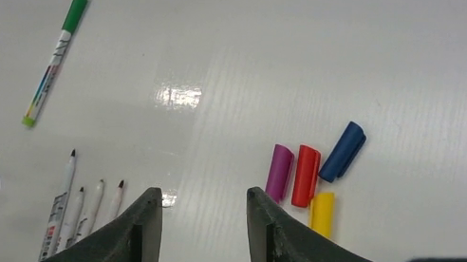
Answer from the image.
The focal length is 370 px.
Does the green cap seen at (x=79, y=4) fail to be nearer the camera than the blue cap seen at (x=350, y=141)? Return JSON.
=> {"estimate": "yes"}
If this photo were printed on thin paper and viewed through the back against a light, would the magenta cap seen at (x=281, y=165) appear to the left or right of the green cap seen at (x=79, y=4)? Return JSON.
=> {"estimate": "left"}
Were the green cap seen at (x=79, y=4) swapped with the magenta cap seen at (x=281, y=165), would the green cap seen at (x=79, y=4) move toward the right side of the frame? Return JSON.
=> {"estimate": "yes"}
